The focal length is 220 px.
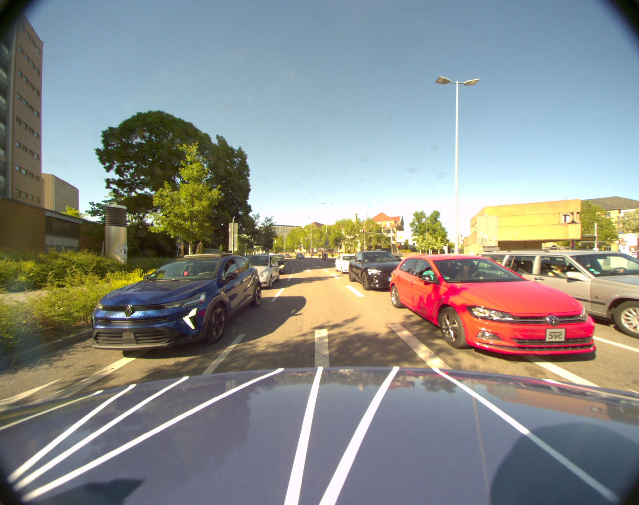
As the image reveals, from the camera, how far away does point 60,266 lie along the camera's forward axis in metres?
10.2

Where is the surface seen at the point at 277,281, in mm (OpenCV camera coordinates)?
(-2466, 1544, 12930)

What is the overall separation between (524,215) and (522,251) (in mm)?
5792

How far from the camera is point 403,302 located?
5.29m

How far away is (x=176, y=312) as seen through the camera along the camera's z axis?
335 centimetres

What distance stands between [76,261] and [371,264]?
13.7 meters

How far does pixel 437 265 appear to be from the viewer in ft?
14.9

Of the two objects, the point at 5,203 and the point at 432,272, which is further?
the point at 5,203

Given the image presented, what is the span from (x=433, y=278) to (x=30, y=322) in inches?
282

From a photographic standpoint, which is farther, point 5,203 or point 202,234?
point 5,203

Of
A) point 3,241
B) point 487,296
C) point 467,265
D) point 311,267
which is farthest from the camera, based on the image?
point 311,267

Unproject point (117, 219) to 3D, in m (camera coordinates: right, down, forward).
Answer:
(-11.79, -2.03, 13.00)

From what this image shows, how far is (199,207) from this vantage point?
911 cm

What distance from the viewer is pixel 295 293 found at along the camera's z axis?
374 inches

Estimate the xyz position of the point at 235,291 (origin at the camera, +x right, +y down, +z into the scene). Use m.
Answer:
(-1.92, 0.82, 5.09)

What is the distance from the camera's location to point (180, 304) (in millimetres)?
3461

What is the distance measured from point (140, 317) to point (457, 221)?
15699mm

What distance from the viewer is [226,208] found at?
3088 cm

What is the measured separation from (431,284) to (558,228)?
114ft

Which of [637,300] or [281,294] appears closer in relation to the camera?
[637,300]

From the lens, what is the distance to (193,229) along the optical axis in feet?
31.8

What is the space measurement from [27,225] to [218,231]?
14567mm

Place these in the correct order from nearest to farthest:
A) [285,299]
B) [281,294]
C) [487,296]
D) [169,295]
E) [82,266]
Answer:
[487,296] < [169,295] < [285,299] < [281,294] < [82,266]
